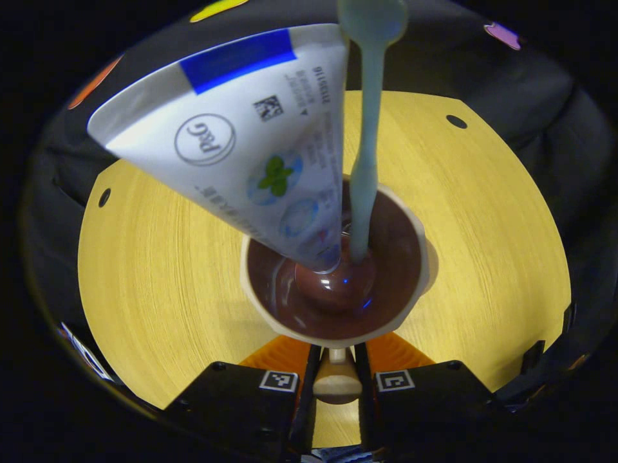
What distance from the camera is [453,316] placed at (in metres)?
0.21

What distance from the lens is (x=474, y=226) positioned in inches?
10.21

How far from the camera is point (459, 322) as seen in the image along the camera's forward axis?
204 millimetres

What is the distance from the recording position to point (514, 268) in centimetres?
21.8

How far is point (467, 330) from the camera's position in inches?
7.65

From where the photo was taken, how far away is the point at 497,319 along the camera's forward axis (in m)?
0.19

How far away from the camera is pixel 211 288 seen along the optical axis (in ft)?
0.85

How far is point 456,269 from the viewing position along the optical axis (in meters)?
0.24

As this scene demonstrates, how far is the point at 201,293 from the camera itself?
0.26m
